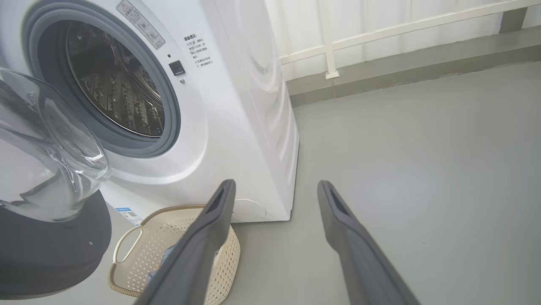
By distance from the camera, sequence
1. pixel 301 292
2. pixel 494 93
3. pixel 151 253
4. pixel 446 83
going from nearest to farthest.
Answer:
pixel 301 292
pixel 151 253
pixel 494 93
pixel 446 83

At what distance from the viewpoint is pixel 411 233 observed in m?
0.475

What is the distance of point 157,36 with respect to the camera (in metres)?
0.328

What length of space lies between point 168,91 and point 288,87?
961mm

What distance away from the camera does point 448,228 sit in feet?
1.495

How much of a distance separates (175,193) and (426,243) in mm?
625

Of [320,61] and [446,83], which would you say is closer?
[446,83]

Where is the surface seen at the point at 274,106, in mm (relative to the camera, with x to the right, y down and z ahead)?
(10, -170, 559)

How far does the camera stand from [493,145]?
57.5 cm

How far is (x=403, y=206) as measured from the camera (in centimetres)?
53.0

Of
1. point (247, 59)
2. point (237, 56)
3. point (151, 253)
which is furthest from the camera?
point (151, 253)

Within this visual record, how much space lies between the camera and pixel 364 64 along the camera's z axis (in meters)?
1.151

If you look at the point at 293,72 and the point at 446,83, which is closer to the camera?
the point at 446,83

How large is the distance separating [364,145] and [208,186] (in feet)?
1.831

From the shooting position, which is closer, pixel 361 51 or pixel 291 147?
pixel 291 147

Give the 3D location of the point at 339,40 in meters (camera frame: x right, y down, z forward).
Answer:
(0.361, -0.678, 1.075)

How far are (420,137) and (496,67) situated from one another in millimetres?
609

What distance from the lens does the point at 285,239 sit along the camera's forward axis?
56.4 centimetres

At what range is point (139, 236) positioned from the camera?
56.5cm

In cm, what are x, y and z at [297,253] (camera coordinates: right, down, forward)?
(6.8, 21.3, 52.3)

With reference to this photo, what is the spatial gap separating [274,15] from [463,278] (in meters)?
1.257

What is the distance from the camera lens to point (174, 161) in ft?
1.679

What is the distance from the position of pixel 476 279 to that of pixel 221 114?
1.877ft
